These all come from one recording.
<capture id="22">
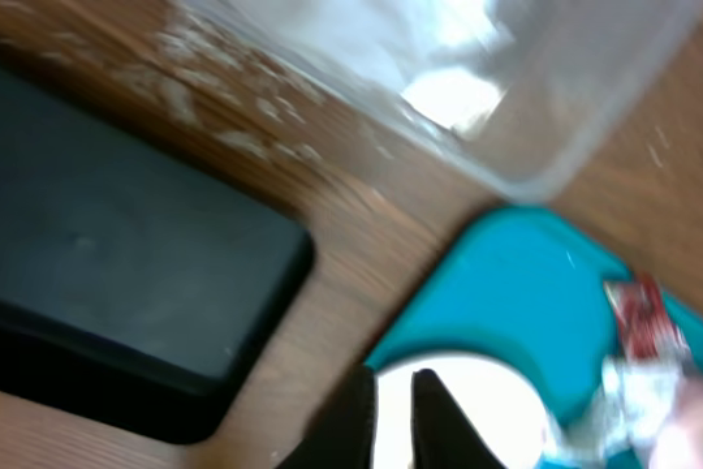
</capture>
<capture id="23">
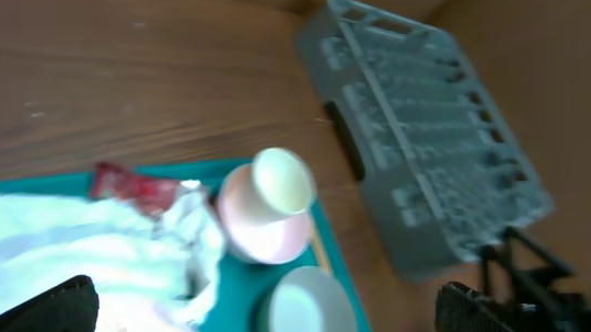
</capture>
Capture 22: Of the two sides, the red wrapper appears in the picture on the right.
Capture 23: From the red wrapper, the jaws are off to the right as seen in the photo.
